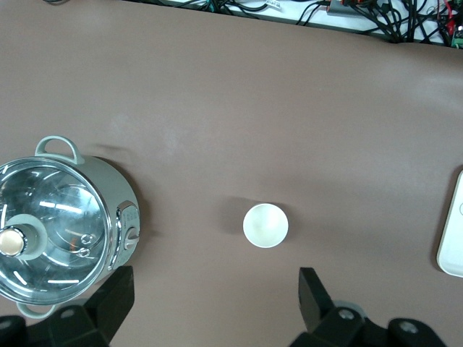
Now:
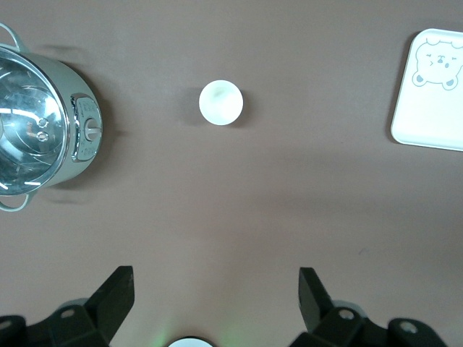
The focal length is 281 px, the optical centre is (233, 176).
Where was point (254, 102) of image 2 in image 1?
[295, 216]
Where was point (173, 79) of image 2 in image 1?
[216, 187]
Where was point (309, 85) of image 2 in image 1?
[352, 205]
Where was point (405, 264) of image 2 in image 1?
out of view
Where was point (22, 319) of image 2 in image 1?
on the gripper
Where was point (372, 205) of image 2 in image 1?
hidden
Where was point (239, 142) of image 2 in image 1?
[275, 254]
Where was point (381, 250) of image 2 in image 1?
out of view
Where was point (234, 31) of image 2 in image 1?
[281, 147]
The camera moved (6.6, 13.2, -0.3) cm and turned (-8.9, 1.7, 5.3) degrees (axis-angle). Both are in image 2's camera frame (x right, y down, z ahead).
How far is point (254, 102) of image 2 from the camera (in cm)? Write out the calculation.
Match in image 1: (295, 216)
Lens distortion: small
With the camera's turn undone = (295, 216) rotated by (8.9, -1.7, -5.3) degrees = (287, 167)
Shift in y = 167 - 102 = 65 px
Pixels from centre = 167 - 176 = -9 px
Depth = (focal length * move down - pixels from centre * move ahead) / shift = (281 * 13.2 - (-9) * (-0.3)) / 65 = (3709.2 - 2.7) / 65 = 3706.5 / 65 = 57.0 cm
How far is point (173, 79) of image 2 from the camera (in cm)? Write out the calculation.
Match in image 1: (216, 187)
Lens distortion: small
With the camera's turn undone = (216, 187) rotated by (8.9, -1.7, -5.3) degrees = (207, 145)
Shift in y = 145 - 79 = 66 px
Pixels from centre = 145 - 176 = -31 px
Depth = (focal length * move down - pixels from centre * move ahead) / shift = (281 * 13.2 - (-31) * (-0.3)) / 66 = (3709.2 - 9.3) / 66 = 3699.9 / 66 = 56.1 cm
